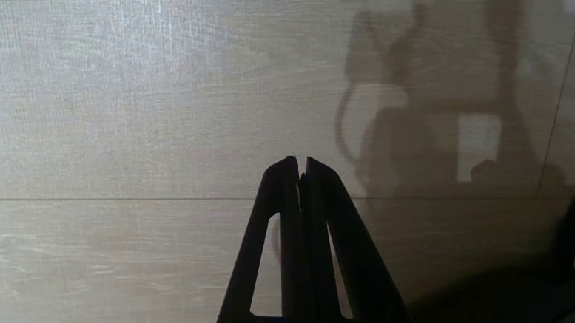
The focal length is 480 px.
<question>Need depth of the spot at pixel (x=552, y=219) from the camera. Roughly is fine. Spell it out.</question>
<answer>fifty-two centimetres</answer>
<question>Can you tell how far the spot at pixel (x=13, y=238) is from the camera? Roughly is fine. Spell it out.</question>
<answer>fifty centimetres</answer>
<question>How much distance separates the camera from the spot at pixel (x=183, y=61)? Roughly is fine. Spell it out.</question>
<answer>forty-five centimetres</answer>
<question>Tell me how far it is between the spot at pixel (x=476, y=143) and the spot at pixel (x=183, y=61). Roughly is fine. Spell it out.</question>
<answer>twenty-nine centimetres</answer>
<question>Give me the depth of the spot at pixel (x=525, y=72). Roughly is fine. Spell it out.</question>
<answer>forty-six centimetres</answer>
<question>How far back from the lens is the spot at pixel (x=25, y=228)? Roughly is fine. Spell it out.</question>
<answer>fifty centimetres</answer>
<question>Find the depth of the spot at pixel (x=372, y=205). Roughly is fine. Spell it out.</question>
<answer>fifty centimetres</answer>
